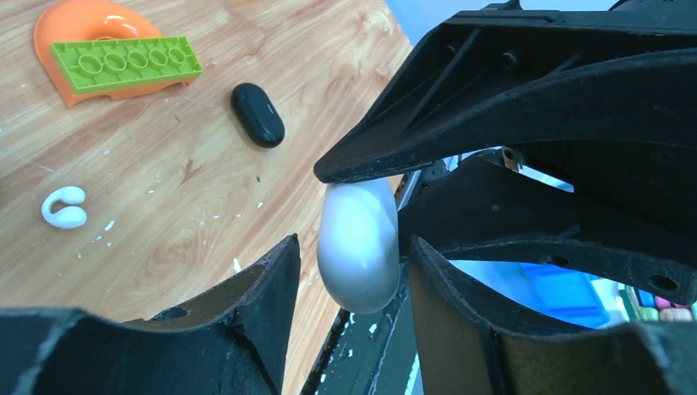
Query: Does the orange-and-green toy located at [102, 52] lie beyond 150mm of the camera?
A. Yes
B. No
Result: A
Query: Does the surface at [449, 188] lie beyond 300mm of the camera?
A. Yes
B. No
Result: B
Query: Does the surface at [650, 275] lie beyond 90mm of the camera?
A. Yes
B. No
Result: A
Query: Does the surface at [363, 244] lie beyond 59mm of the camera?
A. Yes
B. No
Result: A
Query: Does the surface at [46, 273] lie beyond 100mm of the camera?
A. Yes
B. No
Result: A
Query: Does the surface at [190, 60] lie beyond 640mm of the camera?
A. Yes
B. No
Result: B
